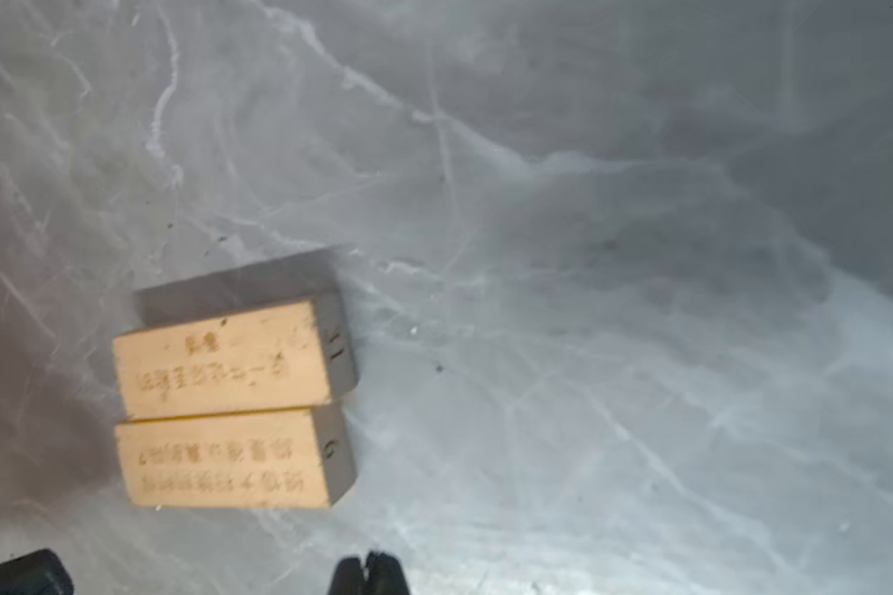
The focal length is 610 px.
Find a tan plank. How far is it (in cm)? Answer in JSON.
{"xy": [263, 458], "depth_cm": 16.2}
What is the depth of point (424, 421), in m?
0.155
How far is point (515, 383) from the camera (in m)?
0.143
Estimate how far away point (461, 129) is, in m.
0.142
